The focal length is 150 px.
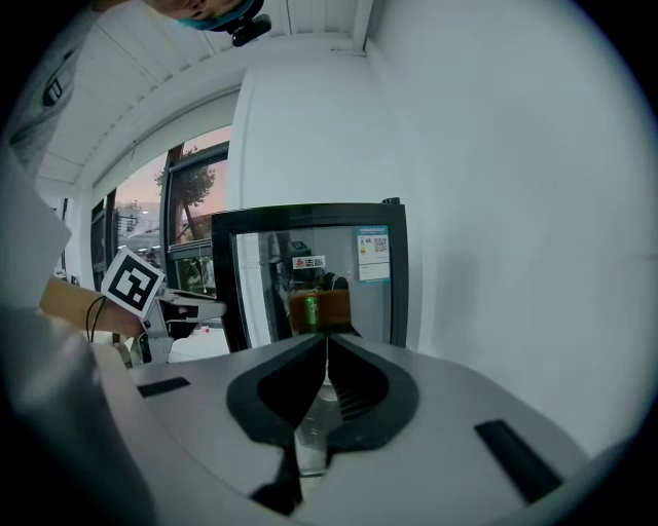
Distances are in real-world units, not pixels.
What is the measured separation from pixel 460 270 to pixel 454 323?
0.735ft

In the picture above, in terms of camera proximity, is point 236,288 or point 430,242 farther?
point 430,242

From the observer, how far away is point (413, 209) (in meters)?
0.72

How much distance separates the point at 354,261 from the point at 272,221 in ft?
0.54

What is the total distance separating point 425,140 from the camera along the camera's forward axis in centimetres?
55.7

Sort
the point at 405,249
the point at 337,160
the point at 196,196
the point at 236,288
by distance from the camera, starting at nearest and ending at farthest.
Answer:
the point at 236,288 < the point at 405,249 < the point at 337,160 < the point at 196,196

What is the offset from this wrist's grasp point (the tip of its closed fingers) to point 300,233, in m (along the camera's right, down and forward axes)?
(-0.045, -0.101, 0.163)

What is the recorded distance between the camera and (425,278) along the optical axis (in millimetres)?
678

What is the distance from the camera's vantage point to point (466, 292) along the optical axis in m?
0.47

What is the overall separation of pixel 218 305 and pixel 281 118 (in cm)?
108.5

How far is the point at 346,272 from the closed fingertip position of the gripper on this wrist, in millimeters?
187

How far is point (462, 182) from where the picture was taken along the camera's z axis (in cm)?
43.1

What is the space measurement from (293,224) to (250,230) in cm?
7.7

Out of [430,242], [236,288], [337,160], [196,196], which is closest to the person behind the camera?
[236,288]

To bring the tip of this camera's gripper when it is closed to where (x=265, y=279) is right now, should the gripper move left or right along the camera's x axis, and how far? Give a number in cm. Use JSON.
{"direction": "left", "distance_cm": 10.8}

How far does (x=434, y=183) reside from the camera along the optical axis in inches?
22.79

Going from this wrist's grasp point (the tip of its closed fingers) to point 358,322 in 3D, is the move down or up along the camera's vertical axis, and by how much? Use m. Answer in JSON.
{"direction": "down", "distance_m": 0.066}

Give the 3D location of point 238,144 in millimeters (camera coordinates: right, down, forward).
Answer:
(-563, -712, 736)

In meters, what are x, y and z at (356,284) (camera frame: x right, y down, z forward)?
(0.049, 0.044, 0.293)

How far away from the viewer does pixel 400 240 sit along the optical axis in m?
0.29

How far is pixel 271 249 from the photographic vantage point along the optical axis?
26.4 centimetres

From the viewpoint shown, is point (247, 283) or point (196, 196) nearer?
point (247, 283)

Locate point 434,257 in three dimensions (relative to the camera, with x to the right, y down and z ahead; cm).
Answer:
(47.7, -1.7, 63.9)

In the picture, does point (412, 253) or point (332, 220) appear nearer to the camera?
point (332, 220)

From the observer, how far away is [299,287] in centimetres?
27.5

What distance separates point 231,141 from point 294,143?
1.373ft

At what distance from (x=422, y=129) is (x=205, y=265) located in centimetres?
168.1
